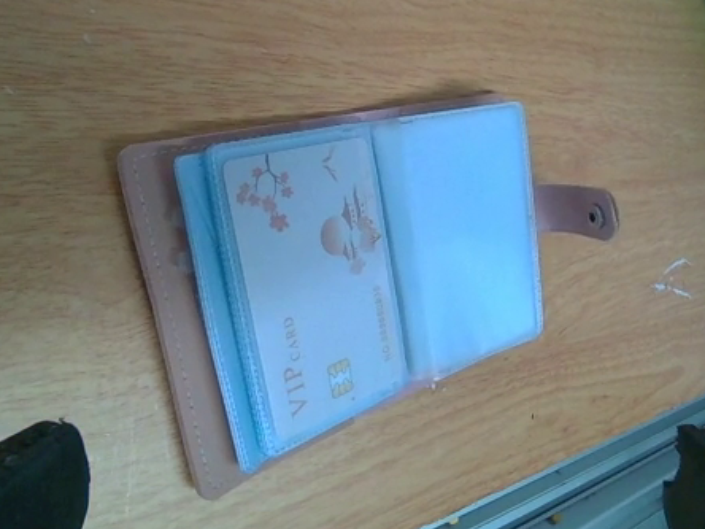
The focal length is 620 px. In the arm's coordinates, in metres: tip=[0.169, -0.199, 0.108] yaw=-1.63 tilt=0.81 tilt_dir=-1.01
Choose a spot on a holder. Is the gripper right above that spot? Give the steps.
Holder: pixel (167, 324)
Spot straight below the gripper: (144, 354)
Error right in the image ≈ 0.005 m
Error up in the image ≈ 0.008 m
Image right, in the arm's axes = (cos(yaw), sin(yaw)) = (cos(-1.63), sin(-1.63)) = (-0.059, -0.998)
Image up, in the arm's axes = (-sin(yaw), cos(yaw)) = (0.998, -0.059)
Move = error right × image right + error up × image up = 0.005 × (-0.059, -0.998) + 0.008 × (0.998, -0.059) = (0.008, -0.005) m
Target = tip + move = (0.169, -0.199) + (0.008, -0.005) = (0.177, -0.204) m
Distance to move = √(0.008² + (-0.005)²) = 0.009 m
Lined up (within 0.02 m)? 0.009 < 0.02, so yes
